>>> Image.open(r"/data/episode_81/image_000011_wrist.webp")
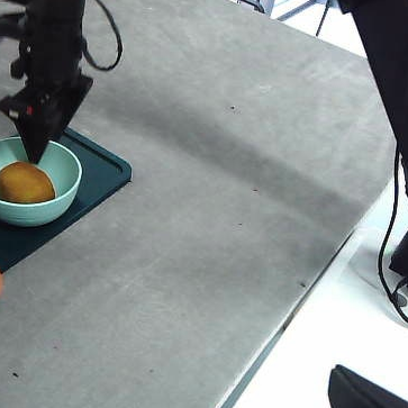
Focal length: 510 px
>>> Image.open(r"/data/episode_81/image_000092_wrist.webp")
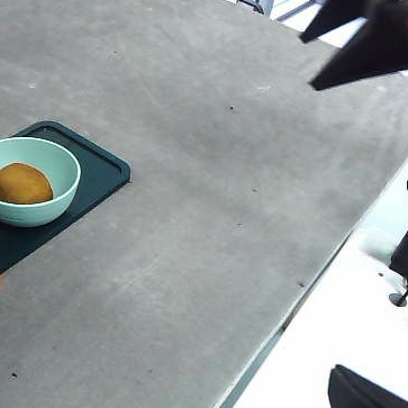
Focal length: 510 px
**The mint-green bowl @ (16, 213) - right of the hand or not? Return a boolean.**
False

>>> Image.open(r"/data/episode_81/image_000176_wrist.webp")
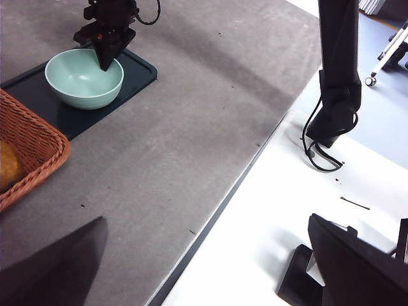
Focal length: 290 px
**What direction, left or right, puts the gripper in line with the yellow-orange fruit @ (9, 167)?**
left

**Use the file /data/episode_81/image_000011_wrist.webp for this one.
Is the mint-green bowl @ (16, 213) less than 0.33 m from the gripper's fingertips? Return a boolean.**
False

